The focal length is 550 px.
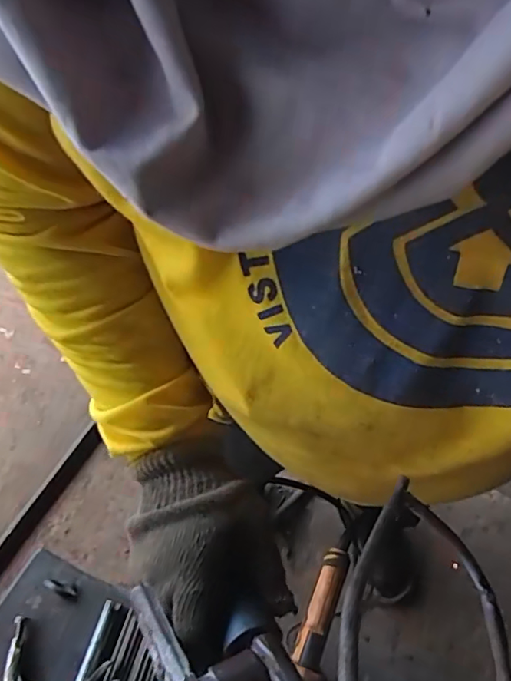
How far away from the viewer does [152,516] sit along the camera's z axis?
13.68 inches

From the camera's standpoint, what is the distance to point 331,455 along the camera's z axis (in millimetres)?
283

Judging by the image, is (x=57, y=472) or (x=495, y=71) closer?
(x=495, y=71)

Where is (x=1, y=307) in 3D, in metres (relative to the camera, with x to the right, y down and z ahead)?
(-0.676, -0.082, 1.515)

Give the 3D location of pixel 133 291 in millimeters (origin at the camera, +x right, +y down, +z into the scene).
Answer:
(-77, -30, 357)

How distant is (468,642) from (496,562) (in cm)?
19.6

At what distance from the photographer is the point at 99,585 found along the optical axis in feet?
2.03

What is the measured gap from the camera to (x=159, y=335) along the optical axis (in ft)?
1.21

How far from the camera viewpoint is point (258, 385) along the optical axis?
27.5 centimetres

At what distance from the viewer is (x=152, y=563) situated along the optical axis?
1.083 ft

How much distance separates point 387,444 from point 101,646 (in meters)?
0.48

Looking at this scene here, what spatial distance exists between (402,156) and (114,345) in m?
0.25

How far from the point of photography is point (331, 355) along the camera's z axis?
0.25 metres

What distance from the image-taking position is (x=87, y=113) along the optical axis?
0.15 metres

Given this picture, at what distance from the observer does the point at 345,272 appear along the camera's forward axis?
22.9 cm

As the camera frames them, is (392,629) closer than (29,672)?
No

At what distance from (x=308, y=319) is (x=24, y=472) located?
1146 mm

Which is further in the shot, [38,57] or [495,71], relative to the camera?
[38,57]

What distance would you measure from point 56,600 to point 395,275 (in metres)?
0.58

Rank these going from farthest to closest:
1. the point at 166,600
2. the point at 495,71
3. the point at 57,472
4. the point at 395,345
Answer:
1. the point at 57,472
2. the point at 166,600
3. the point at 395,345
4. the point at 495,71

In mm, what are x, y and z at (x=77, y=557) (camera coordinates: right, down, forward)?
(-374, 456, 1123)

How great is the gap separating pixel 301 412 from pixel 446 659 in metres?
0.98

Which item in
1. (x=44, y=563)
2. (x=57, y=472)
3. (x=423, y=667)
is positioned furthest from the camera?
(x=57, y=472)
